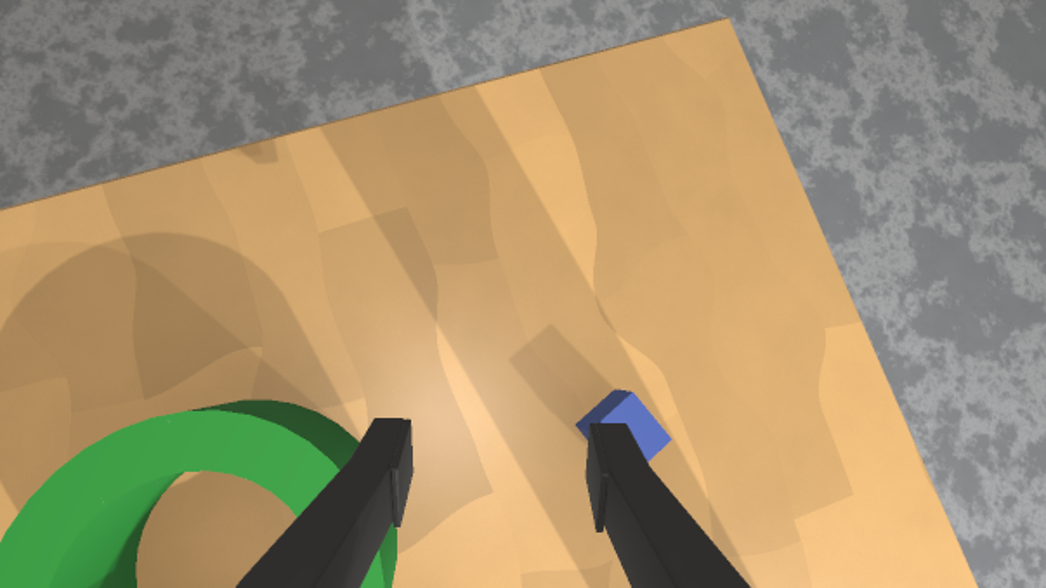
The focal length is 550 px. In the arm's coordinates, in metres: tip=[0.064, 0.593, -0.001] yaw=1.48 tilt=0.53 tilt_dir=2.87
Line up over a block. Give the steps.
Block: pixel (628, 413)
Spot straight below the gripper: (478, 415)
Offset right in the picture ≈ 0.055 m
Offset up in the picture ≈ 0.003 m
Picture right, in the arm's axes = (cos(yaw), sin(yaw)) = (cos(1.48), sin(1.48)) = (0.091, 0.996)
Picture up, in the arm's axes = (-sin(yaw), cos(yaw)) = (-0.996, 0.091)
Move = offset right × picture right + offset up × picture up = 0.055 × (0.091, 0.996) + 0.003 × (-0.996, 0.091) = (0.002, 0.055) m
Target = tip + move = (0.064, 0.593) + (0.002, 0.055) = (0.066, 0.648) m
Length of the move = √(0.002² + 0.055²) = 0.055 m
Lined up before the move (within 0.02 m)? 0.055 ≥ 0.02, so no
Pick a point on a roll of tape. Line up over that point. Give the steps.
Roll of tape: pixel (94, 533)
Spot straight below the gripper: (478, 415)
Offset right in the picture ≈ -0.119 m
Offset up in the picture ≈ -0.032 m
Picture right, in the arm's axes = (cos(yaw), sin(yaw)) = (cos(1.48), sin(1.48)) = (0.091, 0.996)
Picture up, in the arm's axes = (-sin(yaw), cos(yaw)) = (-0.996, 0.091)
Move = offset right × picture right + offset up × picture up = -0.119 × (0.091, 0.996) + (-0.032) × (-0.996, 0.091) = (0.021, -0.121) m
Target = tip + move = (0.064, 0.593) + (0.021, -0.121) = (0.085, 0.472) m
Length of the move = √(0.021² + (-0.121)²) = 0.123 m
Lined up before the move (within 0.02 m)? 0.123 ≥ 0.02, so no
